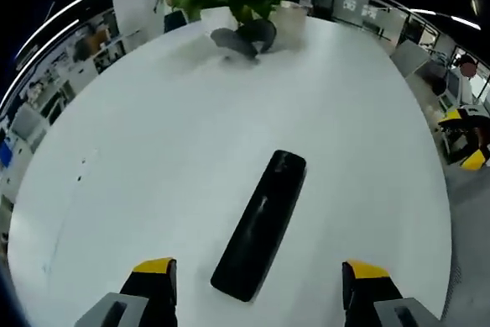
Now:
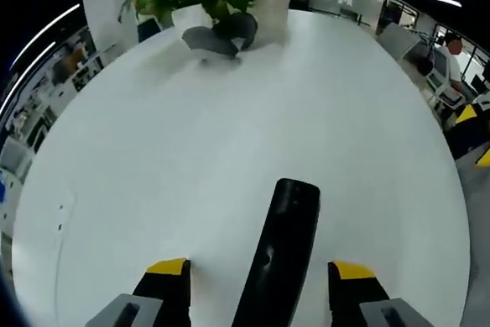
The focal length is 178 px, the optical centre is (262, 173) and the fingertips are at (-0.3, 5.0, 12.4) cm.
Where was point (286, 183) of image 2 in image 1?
[282, 154]
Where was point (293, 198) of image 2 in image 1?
[285, 163]
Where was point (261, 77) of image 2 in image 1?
[275, 77]
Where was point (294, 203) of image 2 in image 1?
[285, 166]
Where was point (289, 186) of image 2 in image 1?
[284, 156]
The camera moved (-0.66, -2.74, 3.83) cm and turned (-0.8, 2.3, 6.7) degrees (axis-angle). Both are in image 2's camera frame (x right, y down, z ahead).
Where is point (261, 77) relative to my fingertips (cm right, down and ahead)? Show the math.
Same point in image 1: (275, 77)
Lens distortion: too large to triangulate
Depth ≈ 24.9 cm
Right of the camera ≈ -0.2 cm
Down from the camera ≈ -14.9 cm
Offset = (right, down, depth) - fingertips = (-0.2, -14.9, 24.9) - (-0.3, 5.0, 12.4) = (0.1, -19.9, 12.5) cm
Would the fingertips close on that exact spot? no
